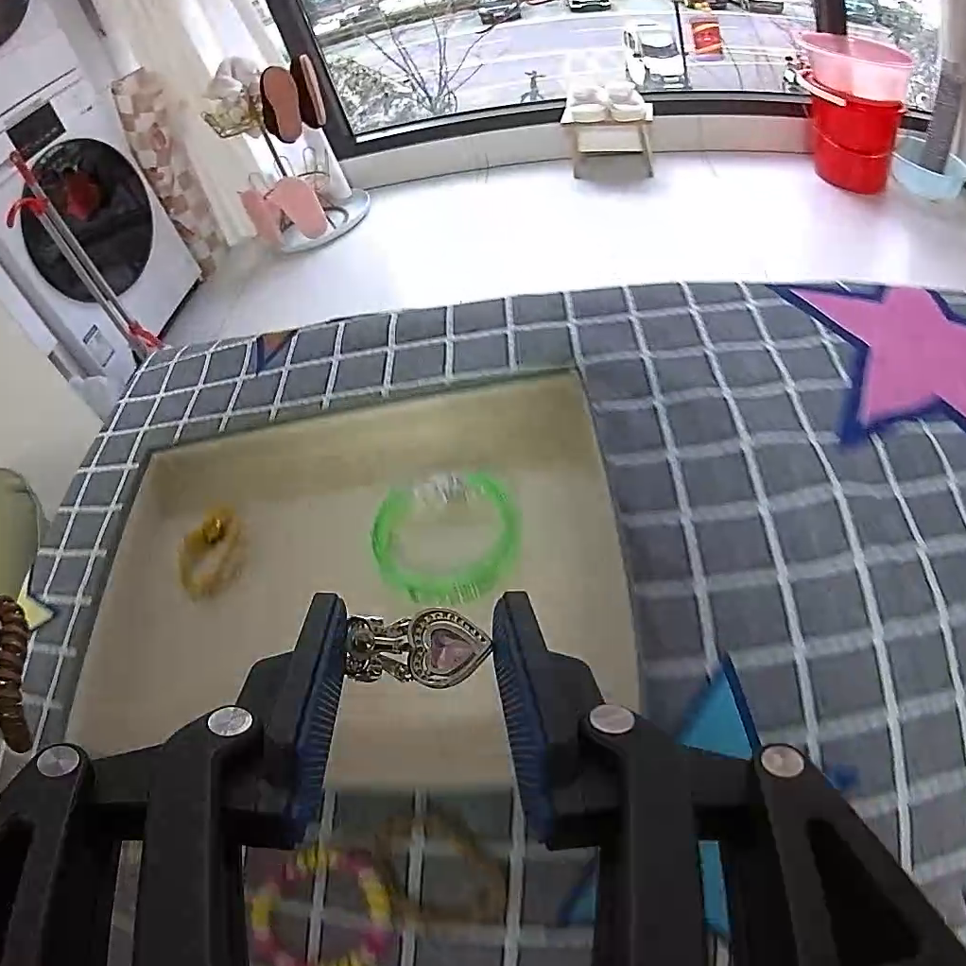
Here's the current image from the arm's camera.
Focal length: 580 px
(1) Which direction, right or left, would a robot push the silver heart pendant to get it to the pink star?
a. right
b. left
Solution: a
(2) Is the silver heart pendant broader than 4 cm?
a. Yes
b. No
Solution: b
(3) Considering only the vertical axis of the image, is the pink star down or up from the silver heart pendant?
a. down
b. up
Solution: b
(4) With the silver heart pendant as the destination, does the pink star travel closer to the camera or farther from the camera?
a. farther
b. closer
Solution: b
